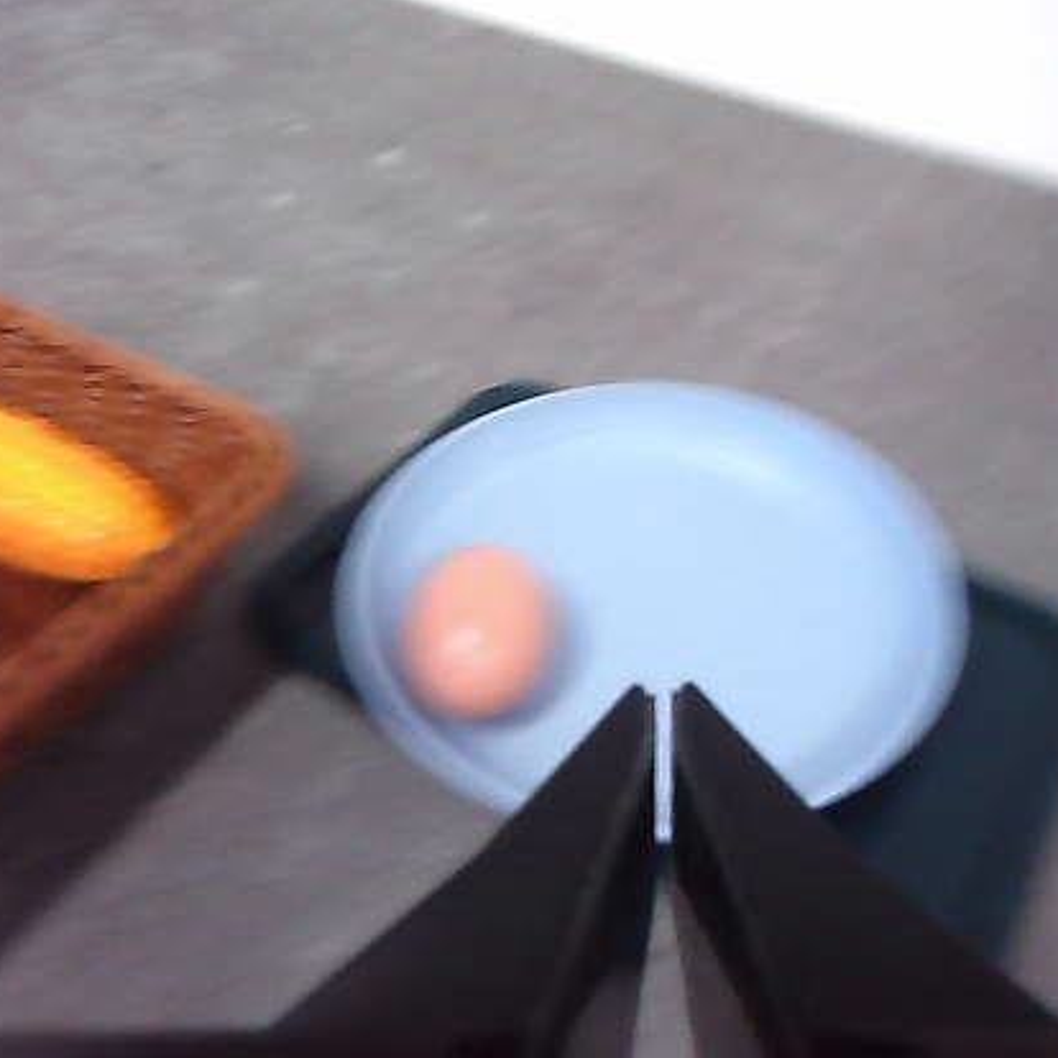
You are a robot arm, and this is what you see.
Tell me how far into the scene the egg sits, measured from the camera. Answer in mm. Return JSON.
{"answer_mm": 345}
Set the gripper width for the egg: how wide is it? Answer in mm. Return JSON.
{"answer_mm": 46}
